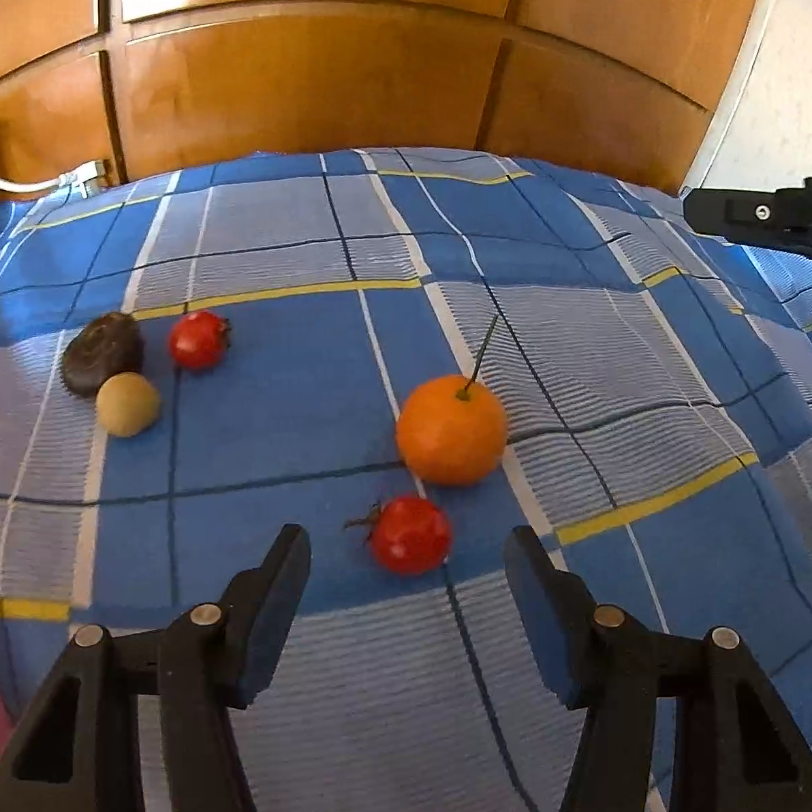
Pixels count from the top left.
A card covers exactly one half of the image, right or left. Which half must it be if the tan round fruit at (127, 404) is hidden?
left
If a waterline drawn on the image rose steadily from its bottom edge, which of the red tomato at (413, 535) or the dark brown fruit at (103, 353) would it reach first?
the red tomato
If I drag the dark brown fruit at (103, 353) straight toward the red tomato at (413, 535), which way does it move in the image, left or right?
right
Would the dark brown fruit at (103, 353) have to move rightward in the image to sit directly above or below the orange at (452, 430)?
yes
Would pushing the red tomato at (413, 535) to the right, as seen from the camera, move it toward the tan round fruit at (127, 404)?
no
